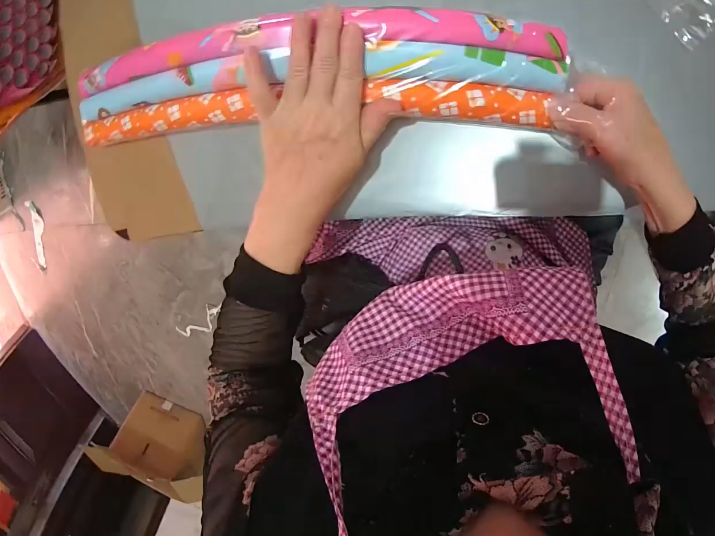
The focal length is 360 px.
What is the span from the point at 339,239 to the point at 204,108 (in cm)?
20.2

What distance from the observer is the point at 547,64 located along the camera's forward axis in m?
0.21

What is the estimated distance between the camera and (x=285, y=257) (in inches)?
11.55

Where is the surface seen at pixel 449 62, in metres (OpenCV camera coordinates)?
(0.066, -0.153, 0.225)

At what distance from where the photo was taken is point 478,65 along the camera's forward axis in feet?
0.72

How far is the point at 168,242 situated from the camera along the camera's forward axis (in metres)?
1.00

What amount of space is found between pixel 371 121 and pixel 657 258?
0.28 m

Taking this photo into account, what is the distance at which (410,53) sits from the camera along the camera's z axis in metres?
0.23

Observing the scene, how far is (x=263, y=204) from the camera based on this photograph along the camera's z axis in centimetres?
28.0

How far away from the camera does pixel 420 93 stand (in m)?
0.24

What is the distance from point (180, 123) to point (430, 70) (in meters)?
0.22

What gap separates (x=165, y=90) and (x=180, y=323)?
1128 millimetres

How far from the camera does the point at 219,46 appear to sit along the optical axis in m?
0.23

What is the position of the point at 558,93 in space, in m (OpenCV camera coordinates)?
(0.155, -0.138, 0.219)

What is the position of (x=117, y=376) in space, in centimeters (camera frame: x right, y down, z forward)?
(-125.5, 55.5, 146.5)

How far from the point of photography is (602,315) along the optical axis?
2.851 ft

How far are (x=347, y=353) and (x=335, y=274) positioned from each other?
0.16 metres
